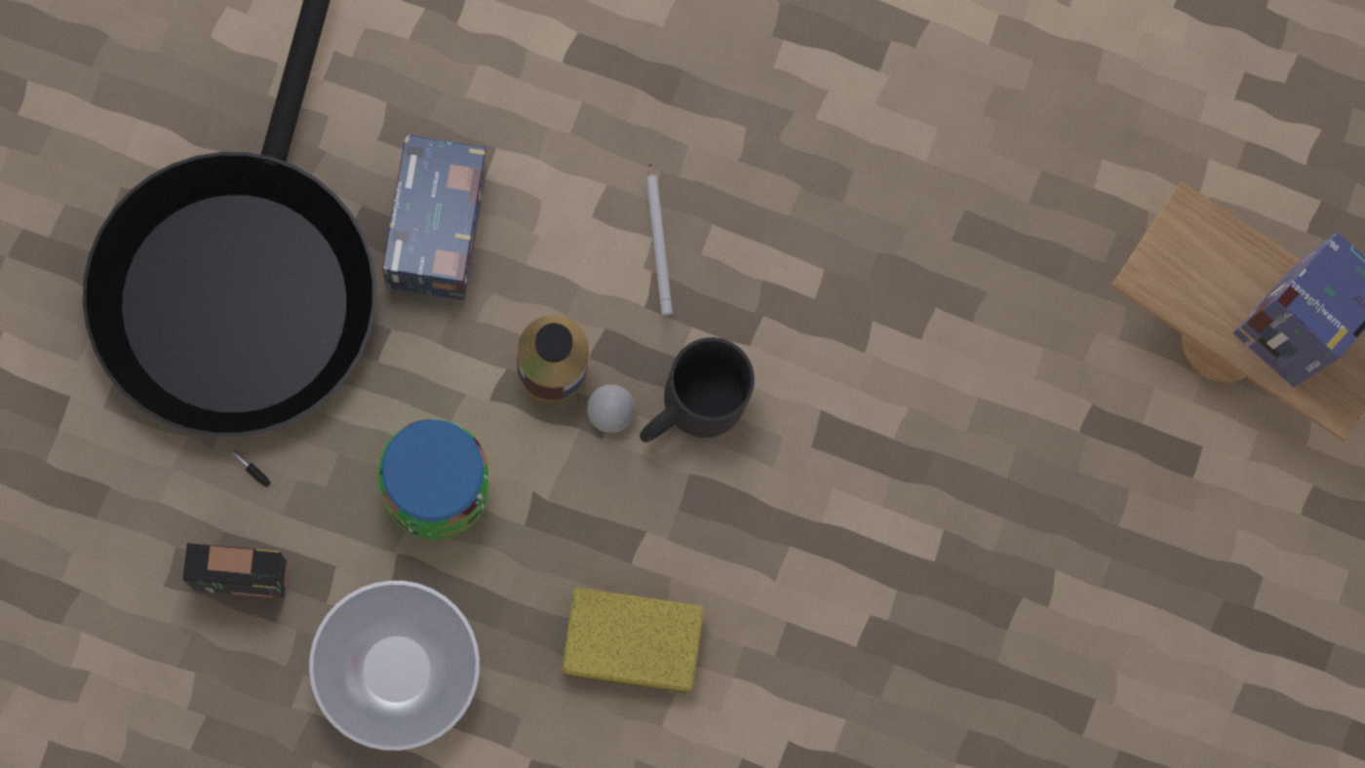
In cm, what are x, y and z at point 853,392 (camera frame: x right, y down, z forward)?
(14.5, 0.7, 236.7)

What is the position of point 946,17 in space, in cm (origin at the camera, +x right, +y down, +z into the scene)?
(22.9, -31.8, 243.1)

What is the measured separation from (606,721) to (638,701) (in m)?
0.031

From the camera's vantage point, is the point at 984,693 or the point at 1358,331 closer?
the point at 1358,331

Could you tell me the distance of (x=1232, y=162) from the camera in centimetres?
242.4

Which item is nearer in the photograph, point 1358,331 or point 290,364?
point 1358,331

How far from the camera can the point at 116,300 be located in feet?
7.646

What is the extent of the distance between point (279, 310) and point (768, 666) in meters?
0.505

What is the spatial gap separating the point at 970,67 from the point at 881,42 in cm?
8.0

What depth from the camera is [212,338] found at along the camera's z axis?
233.7 centimetres

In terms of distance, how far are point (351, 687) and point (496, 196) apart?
1.417 ft

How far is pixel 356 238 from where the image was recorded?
2324 millimetres

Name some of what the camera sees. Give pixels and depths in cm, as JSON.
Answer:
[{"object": "bottle", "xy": [552, 359], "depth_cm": 223.2}, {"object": "sponge", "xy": [632, 640], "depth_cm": 228.4}]

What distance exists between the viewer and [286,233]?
235.7cm

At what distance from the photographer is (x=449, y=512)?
2.221 metres

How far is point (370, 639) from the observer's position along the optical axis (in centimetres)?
230.0

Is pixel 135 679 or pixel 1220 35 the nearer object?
pixel 135 679

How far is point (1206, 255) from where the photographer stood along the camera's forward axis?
2273mm
